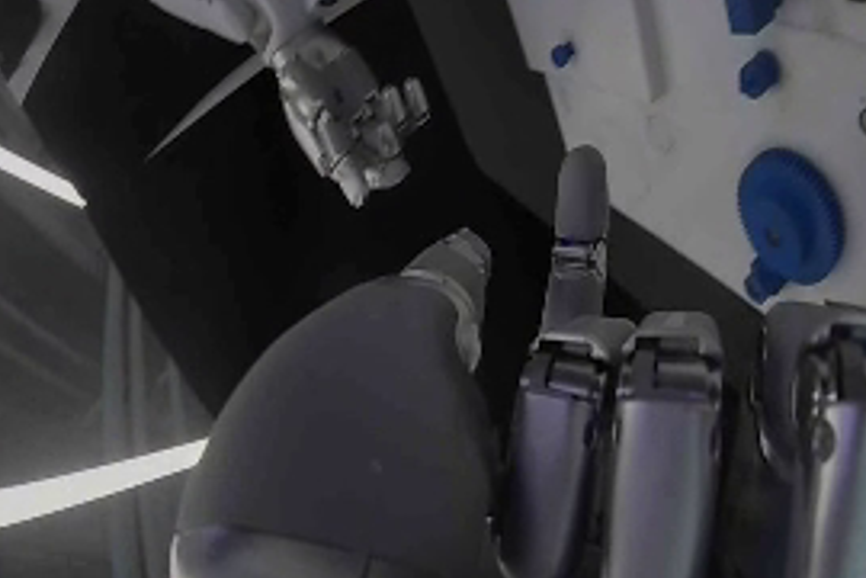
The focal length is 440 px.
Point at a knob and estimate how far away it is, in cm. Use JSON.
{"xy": [787, 197], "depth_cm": 17.8}
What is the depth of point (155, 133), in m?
0.83
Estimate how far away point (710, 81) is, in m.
0.21
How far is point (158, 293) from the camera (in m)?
0.90
